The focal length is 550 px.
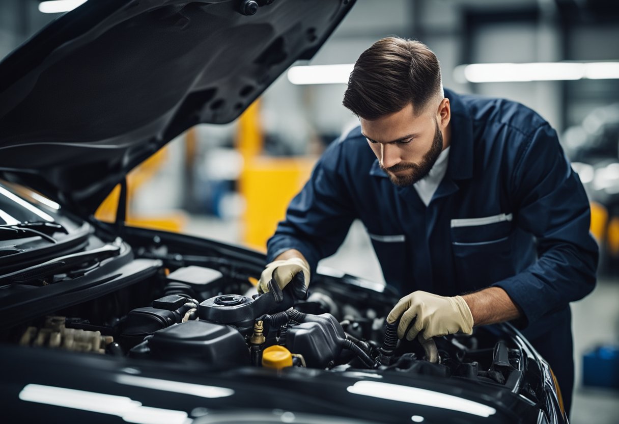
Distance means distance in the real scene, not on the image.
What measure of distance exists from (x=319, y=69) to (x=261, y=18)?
9284mm

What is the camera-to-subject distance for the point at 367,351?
1.38 metres

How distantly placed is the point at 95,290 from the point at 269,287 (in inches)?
17.7

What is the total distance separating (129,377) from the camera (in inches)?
36.7

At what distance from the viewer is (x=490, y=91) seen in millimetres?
11031

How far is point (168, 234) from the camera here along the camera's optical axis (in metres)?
2.10

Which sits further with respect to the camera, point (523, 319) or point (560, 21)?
point (560, 21)

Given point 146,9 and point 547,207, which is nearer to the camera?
point 146,9

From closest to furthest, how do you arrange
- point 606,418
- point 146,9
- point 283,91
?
point 146,9
point 606,418
point 283,91

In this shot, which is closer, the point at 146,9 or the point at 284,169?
the point at 146,9

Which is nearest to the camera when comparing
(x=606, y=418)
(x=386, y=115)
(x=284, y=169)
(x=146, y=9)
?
(x=146, y=9)

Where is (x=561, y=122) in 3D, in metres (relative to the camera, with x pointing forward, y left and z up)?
(10.36, -4.79, 1.70)

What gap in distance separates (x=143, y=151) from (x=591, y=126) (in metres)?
7.23

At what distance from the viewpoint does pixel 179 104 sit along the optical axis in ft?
6.09

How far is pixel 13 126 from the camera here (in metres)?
1.44

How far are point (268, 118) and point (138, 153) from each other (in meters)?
11.1

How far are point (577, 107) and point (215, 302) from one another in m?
10.7

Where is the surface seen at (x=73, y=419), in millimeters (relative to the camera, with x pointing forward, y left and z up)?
(886, 383, -336)

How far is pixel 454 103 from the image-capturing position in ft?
5.91

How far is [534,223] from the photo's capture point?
1.65 meters

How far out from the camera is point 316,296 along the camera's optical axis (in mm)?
1763

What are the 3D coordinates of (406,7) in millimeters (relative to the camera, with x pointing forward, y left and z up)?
(11016, -1959, 4119)

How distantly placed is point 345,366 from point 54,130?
1063mm
